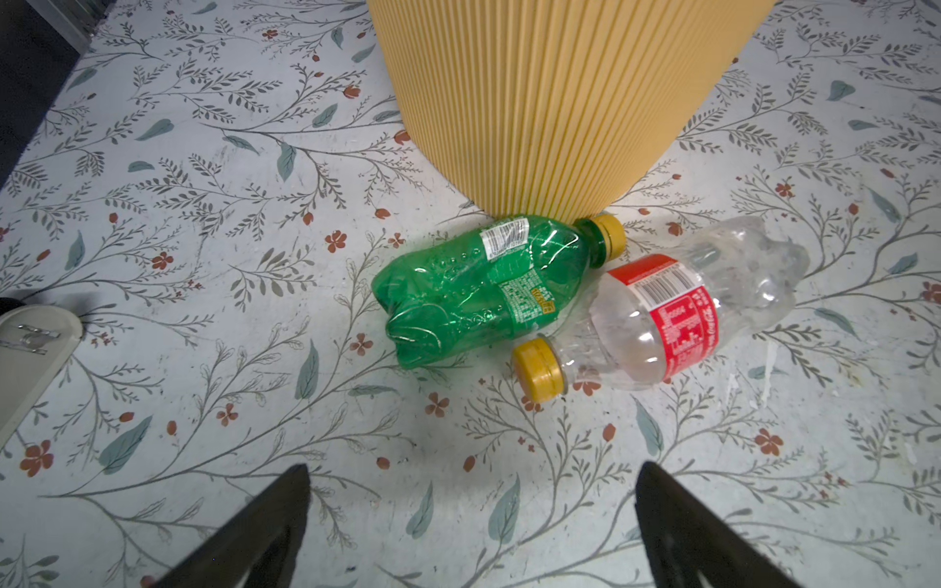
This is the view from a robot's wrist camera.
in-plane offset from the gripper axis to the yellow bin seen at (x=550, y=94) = 0.04 m right; 0.10 m up
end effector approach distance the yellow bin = 0.10 m
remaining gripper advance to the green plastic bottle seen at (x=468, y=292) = 0.11 m
